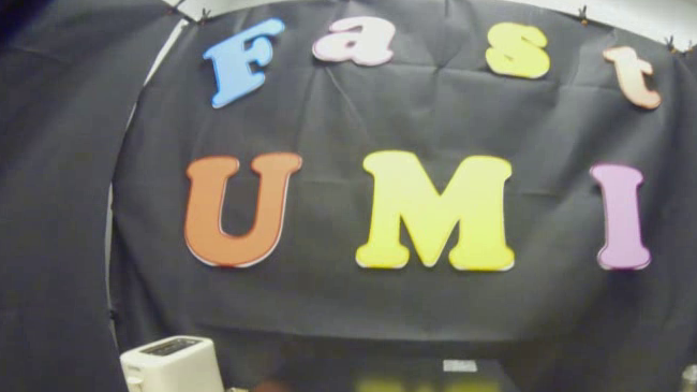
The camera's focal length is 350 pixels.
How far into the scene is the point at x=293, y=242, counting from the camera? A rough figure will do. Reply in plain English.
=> Roughly 78 cm from the viewpoint.
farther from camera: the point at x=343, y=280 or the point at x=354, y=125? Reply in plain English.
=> It would be the point at x=354, y=125.
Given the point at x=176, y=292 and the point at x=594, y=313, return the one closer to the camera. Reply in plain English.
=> The point at x=594, y=313, it seems.
